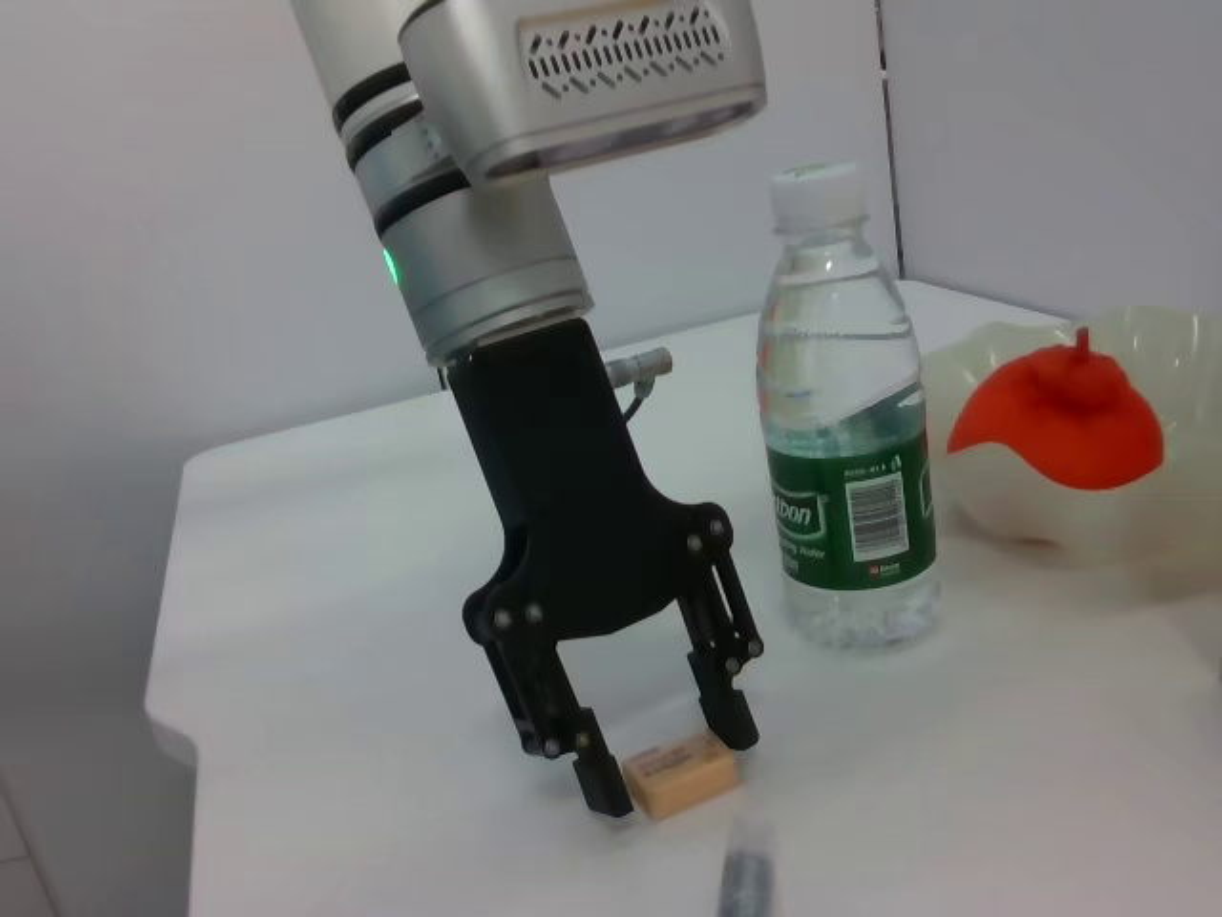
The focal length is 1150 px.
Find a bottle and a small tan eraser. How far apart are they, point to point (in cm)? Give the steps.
Bottle: at (841, 440), depth ≈ 40.6 cm
Small tan eraser: at (682, 774), depth ≈ 36.7 cm
Gap across the image ≈ 12.1 cm
Depth gap = 40.6 − 36.7 = 3.9 cm
Total distance = √(gap across the image² + depth gap²) = √(12.1² + 3.9²) = 12.7 cm
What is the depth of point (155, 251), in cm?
82.8
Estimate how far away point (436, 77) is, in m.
0.276
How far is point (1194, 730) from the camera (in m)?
0.361
